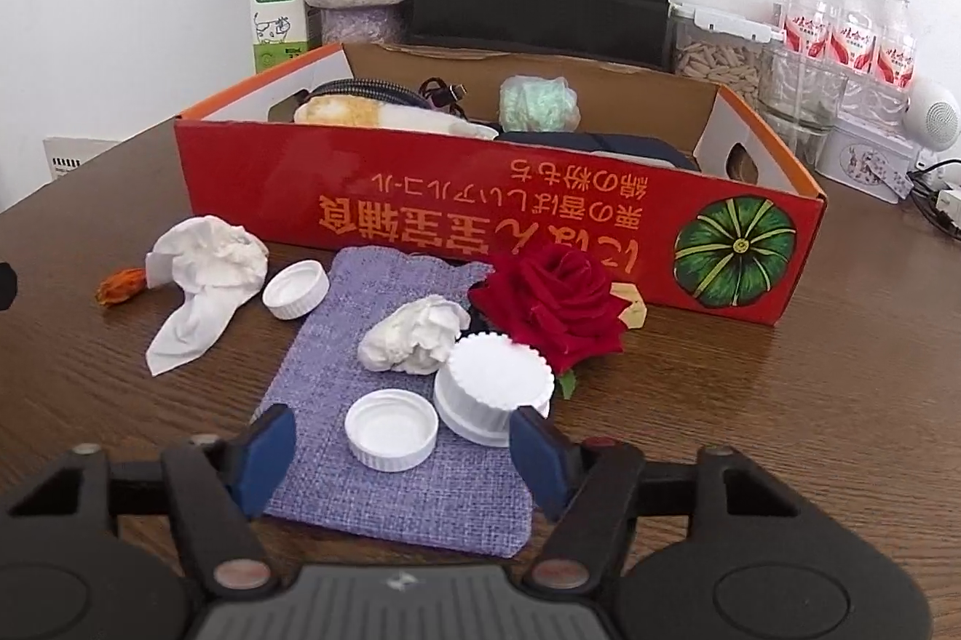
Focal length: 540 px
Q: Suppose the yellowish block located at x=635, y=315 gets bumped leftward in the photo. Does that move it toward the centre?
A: yes
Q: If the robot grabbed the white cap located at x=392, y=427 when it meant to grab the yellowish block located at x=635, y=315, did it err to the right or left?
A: left
